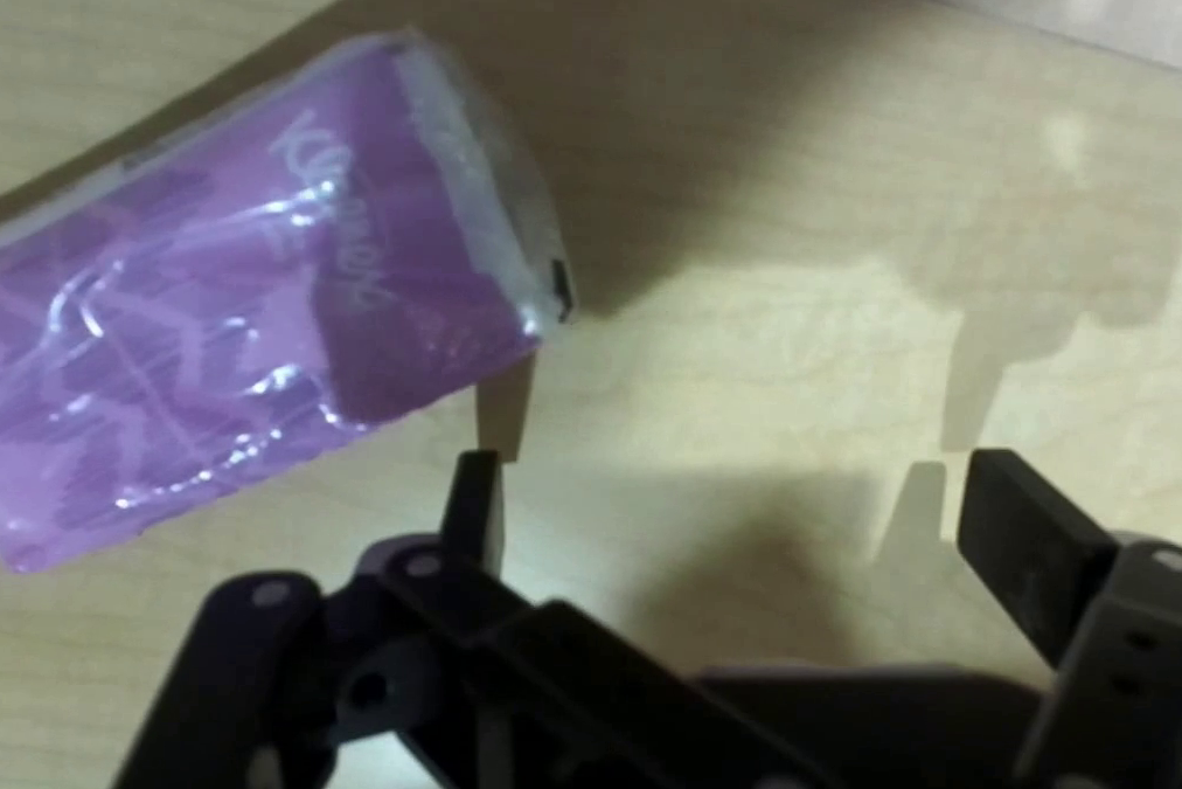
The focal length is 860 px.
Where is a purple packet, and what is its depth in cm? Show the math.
Position in the image: (210, 313)
Endpoints: (135, 151), (295, 463)
Apparent size = √((295 - 135)² + (463 - 151)²) = 351 px
Physical size ≈ 5.9 cm
Depth = focal length · physical size / apparent size = 860 · 5.9 / 351 = 14.5 cm
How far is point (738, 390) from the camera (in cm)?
16.9
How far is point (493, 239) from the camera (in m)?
0.14
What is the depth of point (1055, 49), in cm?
15.4
